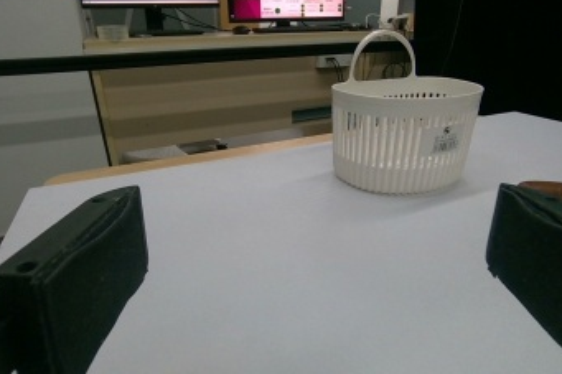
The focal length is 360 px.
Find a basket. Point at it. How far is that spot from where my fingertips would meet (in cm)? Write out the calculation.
Where the fingertips would meet: at (308, 200), depth ≈ 11.4 cm
Basket: at (404, 119), depth ≈ 33.4 cm
Ahead = object depth - fingertip depth = 33.4 - 11.4 = 22.0 cm
Right of the fingertips ≈ 10.9 cm
Down from the fingertips ≈ -6.1 cm
Distance = √(ahead² + right² + down²) = √(22.0² + 10.9² + (-6.1)²) = 25.3 cm
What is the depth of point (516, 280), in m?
0.080
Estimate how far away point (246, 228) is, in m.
0.317
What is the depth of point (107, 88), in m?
1.303
